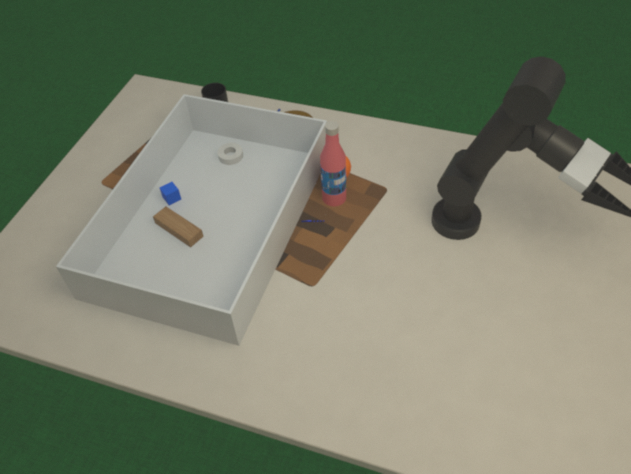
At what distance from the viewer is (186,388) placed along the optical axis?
127.7cm

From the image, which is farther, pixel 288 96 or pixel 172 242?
pixel 288 96

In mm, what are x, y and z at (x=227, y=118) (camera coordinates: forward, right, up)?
(1703, -234, 314)

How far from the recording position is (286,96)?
10.903 feet

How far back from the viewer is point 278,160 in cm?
168.5

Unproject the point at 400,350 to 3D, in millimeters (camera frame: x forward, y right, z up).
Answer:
(1310, 174, -232)

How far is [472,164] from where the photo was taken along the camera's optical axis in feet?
4.36

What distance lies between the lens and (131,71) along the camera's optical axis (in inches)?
139.03

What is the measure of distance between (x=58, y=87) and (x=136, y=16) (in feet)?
2.43

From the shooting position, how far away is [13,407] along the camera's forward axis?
2258mm

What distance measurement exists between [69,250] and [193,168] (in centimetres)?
43.1

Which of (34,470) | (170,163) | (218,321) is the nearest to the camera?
(218,321)

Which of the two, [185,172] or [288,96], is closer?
[185,172]

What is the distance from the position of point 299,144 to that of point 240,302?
1.840 feet

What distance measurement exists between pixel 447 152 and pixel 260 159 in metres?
0.49

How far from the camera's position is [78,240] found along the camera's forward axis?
1.38 m

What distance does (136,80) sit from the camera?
1.95 m
